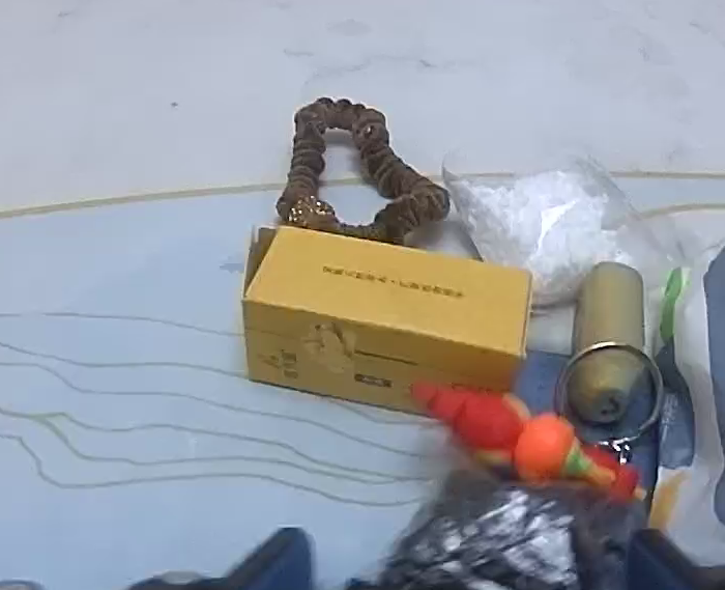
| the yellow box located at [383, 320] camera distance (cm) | 18.5 |
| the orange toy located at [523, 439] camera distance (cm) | 16.0 |
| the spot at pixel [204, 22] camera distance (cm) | 36.9 |
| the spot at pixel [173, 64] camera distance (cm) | 33.6 |
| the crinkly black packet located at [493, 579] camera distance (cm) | 13.5 |
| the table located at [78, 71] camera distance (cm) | 33.1 |
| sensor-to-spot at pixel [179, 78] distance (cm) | 32.6 |
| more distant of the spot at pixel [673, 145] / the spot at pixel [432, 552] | spot at pixel [673, 145] |
